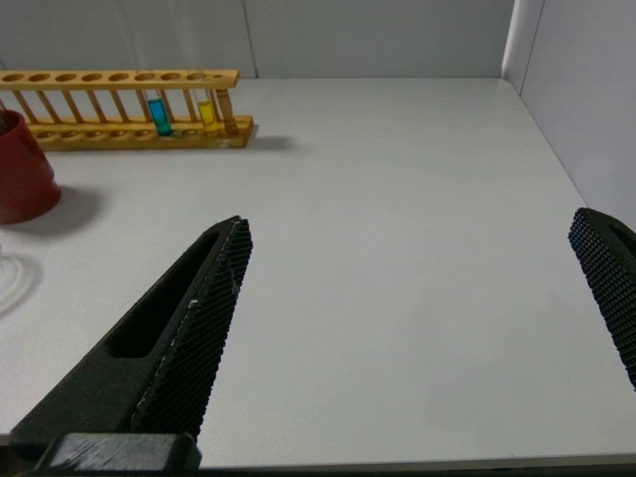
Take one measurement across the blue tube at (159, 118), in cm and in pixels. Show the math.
Physical span ≈ 4.5 cm
Edges: (153, 99), (166, 135)
Span in the image = √((166 − 153)² + (135 − 99)²) = 38 px
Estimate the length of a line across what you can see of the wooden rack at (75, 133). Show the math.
Physical span ≈ 9.3 cm
Edges: (117, 70), (117, 149)
Span in the image = 149 − 70 = 79 px
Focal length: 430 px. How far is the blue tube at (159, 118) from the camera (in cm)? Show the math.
Depth = focal length × physical span / span in the image = 430 × 4.5 / 38 = 50.9 cm
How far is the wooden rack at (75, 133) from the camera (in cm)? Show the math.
Depth = focal length × physical span / span in the image = 430 × 9.3 / 79 = 50.6 cm
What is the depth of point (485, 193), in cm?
48.1
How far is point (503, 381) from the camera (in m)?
0.308
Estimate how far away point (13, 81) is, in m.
0.490
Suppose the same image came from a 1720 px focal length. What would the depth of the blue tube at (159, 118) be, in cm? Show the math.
Depth = focal length × physical span / span in the image = 1720 × 4.5 / 38 = 203.7 cm
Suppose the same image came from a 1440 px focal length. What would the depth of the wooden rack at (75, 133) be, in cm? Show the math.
Depth = focal length × physical span / span in the image = 1440 × 9.3 / 79 = 169.5 cm
